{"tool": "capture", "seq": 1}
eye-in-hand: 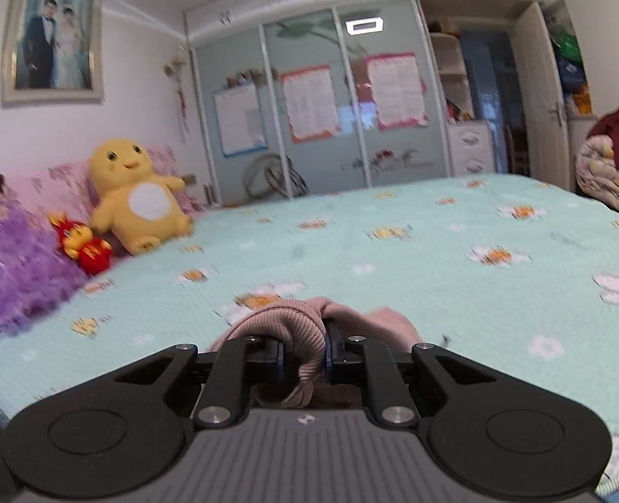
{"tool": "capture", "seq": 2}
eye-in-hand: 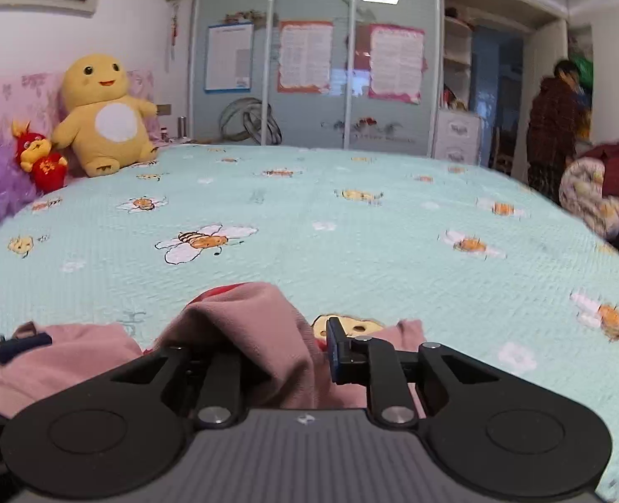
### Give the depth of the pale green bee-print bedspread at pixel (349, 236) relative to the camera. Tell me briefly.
It's 0.585 meters away.

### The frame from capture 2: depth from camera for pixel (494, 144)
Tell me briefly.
Approximately 3.997 meters.

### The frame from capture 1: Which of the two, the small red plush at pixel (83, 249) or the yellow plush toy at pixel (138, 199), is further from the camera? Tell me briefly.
The yellow plush toy is farther.

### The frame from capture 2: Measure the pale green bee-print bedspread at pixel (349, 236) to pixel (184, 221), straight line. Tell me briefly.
Around 0.348 meters, point to point.

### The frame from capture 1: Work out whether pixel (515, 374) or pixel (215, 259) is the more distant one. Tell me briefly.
Pixel (215, 259) sits farther back.

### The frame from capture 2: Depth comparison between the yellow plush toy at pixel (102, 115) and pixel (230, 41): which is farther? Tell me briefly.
Pixel (230, 41) is the farther one.

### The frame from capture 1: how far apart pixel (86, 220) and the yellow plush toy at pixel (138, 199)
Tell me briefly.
Roughly 0.281 meters in a straight line.

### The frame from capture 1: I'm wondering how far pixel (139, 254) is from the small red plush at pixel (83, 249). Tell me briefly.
Around 0.271 meters.

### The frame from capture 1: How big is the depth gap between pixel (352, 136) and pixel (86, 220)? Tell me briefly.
Something like 1.212 meters.

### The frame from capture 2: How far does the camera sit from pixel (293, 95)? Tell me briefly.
Looks like 2.265 meters.

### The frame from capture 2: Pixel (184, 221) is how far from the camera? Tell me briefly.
It's 0.631 meters away.

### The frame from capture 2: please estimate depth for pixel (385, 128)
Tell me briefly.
Depth: 2.262 meters.

